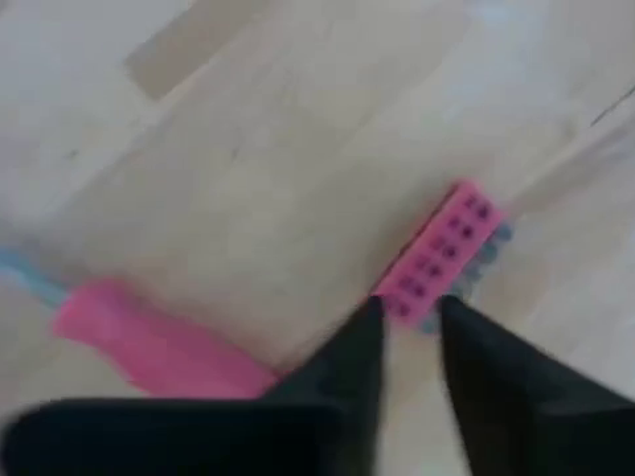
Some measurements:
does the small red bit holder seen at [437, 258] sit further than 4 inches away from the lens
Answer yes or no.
Yes.
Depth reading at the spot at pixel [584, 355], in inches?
5.8
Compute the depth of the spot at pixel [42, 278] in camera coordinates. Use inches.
5.6
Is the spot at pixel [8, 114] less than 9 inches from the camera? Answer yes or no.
Yes.
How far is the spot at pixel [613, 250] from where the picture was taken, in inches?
5.5
